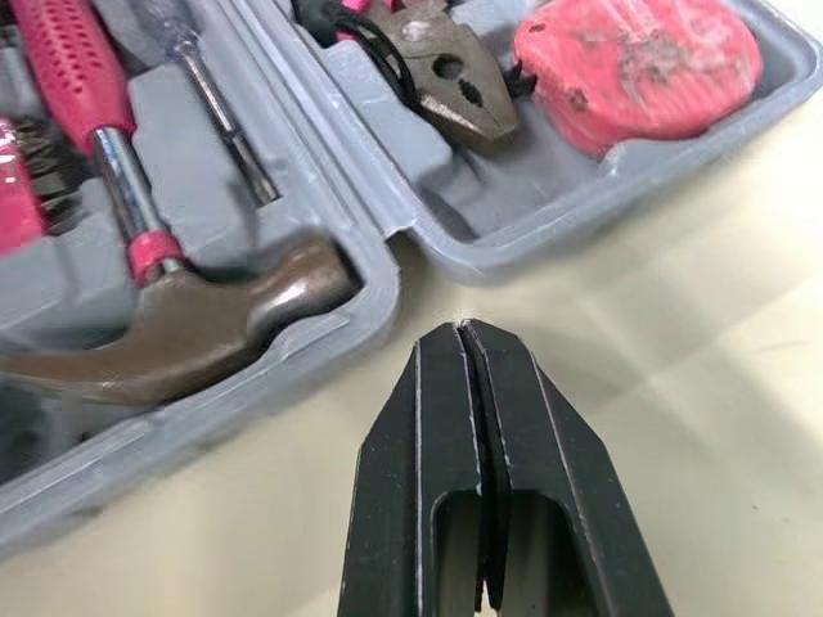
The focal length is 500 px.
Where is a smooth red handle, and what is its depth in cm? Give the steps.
Pixel: (81, 77)
Edges: (39, 82), (111, 47)
Size in the image = sqrt((111 - 39)^2 + (82 - 47)^2) = 80 px
Actual size ≈ 2.2 cm
Distance = focal length * actual size / size in the image = 500 * 2.2 / 80 = 13.8 cm
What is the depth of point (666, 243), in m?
0.130
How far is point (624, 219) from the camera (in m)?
0.133
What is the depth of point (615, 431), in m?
0.113
